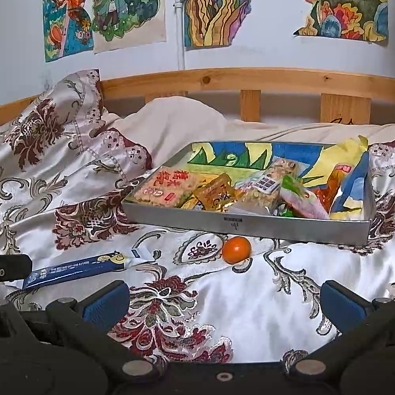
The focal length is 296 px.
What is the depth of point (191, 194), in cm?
45.9
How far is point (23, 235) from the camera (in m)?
0.345
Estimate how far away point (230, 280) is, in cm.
28.6
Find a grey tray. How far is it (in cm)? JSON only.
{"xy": [261, 225], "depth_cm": 35.8}
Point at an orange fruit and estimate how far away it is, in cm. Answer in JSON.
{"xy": [237, 249], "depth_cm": 33.2}
